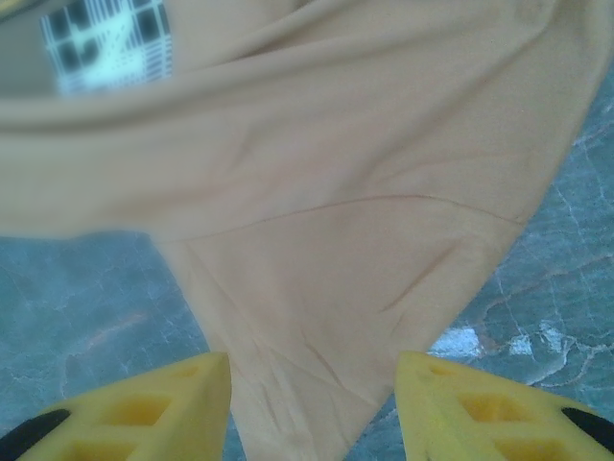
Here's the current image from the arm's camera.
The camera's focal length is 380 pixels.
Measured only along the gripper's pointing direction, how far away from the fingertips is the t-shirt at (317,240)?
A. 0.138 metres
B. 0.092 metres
B
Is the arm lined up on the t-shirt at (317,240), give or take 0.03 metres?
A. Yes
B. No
A
